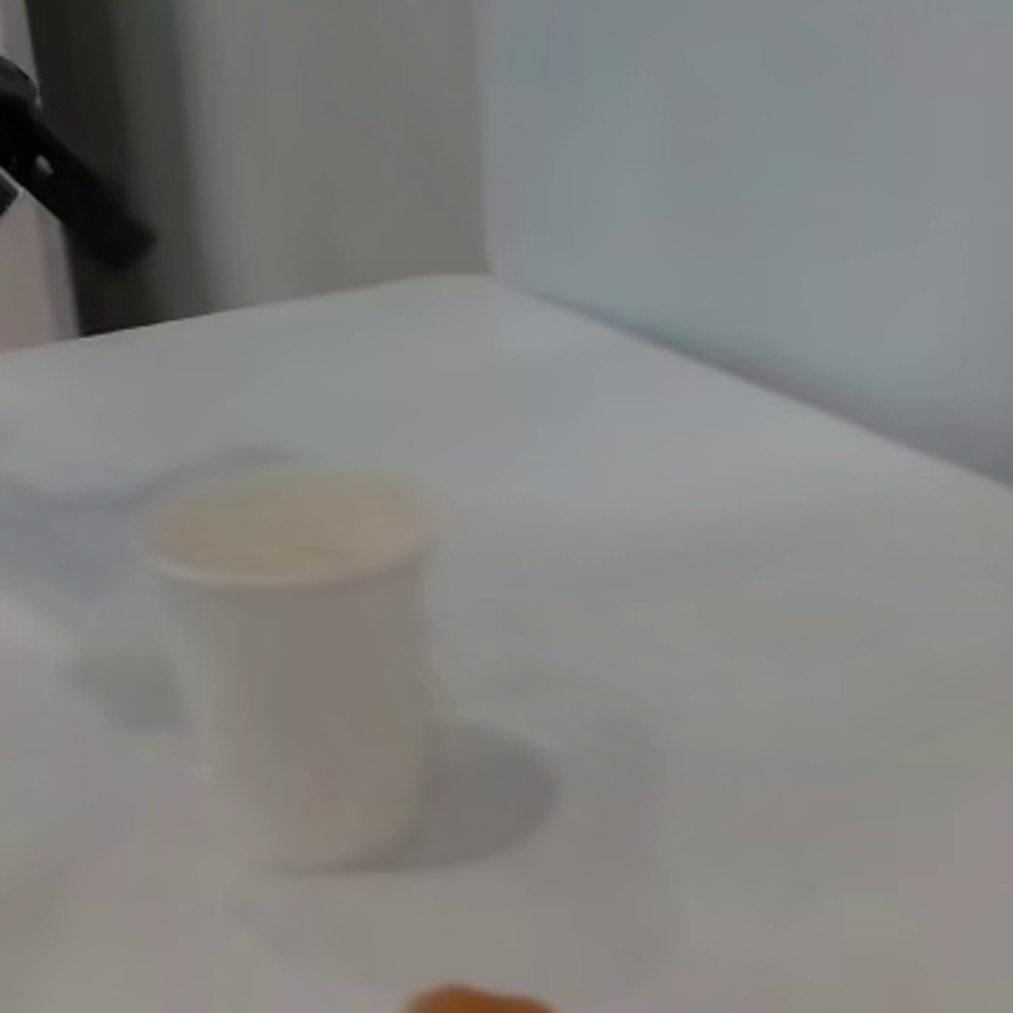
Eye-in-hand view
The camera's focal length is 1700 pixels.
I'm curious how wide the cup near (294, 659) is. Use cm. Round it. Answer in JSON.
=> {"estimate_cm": 6}
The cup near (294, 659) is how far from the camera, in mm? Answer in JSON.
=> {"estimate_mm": 393}
